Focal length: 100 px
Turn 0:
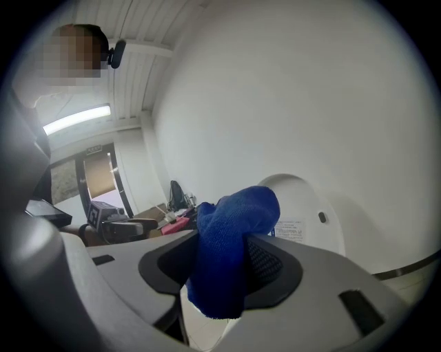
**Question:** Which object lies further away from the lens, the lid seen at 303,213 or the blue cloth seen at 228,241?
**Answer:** lid

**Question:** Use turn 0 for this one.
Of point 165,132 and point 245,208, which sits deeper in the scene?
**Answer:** point 165,132

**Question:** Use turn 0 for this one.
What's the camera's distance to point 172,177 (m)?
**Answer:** 1.510

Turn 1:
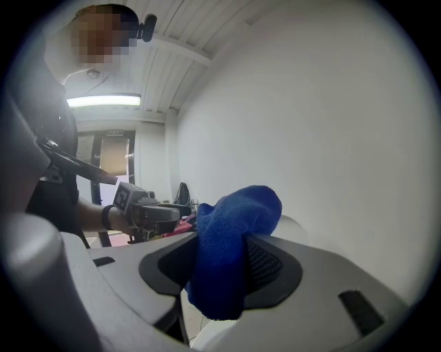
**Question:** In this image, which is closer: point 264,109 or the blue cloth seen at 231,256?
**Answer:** blue cloth seen at 231,256

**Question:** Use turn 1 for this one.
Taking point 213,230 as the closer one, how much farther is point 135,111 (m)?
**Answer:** 1.526

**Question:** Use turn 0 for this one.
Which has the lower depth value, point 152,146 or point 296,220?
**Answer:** point 296,220

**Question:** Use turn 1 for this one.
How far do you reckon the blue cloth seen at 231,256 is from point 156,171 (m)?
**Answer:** 2.207

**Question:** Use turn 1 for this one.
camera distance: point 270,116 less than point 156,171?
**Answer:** Yes

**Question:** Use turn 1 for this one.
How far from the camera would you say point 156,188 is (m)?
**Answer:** 1.818

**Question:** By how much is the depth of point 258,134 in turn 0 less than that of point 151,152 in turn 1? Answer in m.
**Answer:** 1.413

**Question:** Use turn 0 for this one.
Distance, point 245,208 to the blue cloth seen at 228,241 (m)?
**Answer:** 0.035

